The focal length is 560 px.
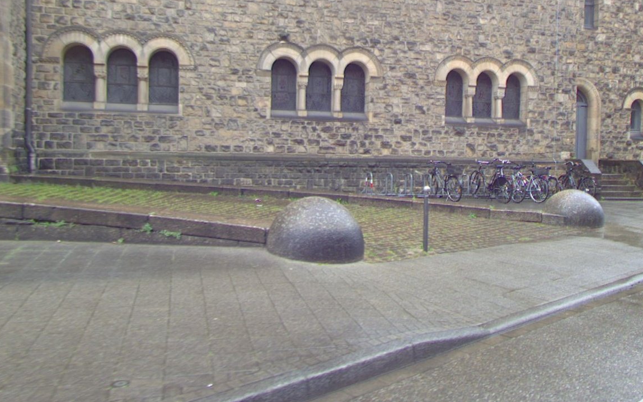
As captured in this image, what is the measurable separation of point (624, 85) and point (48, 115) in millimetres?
18365

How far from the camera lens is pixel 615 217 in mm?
12497

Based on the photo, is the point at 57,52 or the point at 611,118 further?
the point at 611,118

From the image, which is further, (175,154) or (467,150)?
(467,150)

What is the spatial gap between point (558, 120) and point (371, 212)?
9179 millimetres

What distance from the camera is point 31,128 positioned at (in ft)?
45.3

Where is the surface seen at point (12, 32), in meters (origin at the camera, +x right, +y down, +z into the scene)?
(-6.99, -3.67, 12.60)

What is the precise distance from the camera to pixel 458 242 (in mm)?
8759

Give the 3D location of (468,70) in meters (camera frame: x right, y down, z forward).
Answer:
(4.47, -3.83, 16.56)

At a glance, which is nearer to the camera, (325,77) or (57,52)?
(57,52)

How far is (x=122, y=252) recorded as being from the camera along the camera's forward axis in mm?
6957

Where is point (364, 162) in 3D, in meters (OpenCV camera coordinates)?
(1.25, -1.08, 15.86)

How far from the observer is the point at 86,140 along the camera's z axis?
14126 mm

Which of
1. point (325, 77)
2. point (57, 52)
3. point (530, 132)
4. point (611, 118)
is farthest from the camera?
point (611, 118)

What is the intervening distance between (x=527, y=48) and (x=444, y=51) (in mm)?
2841

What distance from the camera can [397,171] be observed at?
16.1 meters

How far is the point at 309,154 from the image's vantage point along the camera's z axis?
1549 cm

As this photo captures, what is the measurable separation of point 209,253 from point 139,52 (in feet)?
29.6

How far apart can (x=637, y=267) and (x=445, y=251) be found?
2549mm

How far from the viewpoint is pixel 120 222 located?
750 centimetres

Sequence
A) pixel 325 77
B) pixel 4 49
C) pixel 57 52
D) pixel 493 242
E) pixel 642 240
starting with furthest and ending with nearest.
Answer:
pixel 325 77 > pixel 57 52 > pixel 4 49 > pixel 642 240 > pixel 493 242

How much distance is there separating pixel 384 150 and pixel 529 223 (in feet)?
18.7

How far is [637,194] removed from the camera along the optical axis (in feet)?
56.5
